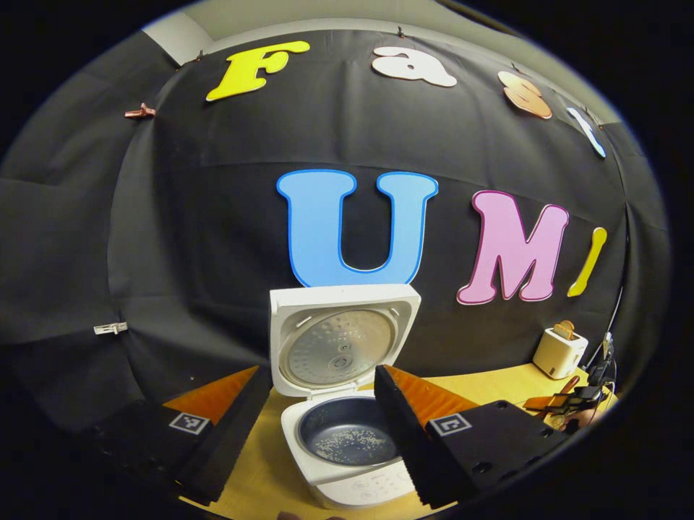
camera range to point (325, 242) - 46.4cm
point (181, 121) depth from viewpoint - 40.1cm
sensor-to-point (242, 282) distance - 50.4cm
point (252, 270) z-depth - 49.2cm
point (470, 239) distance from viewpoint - 45.7cm
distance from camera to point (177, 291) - 50.2cm
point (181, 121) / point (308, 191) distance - 46.7cm
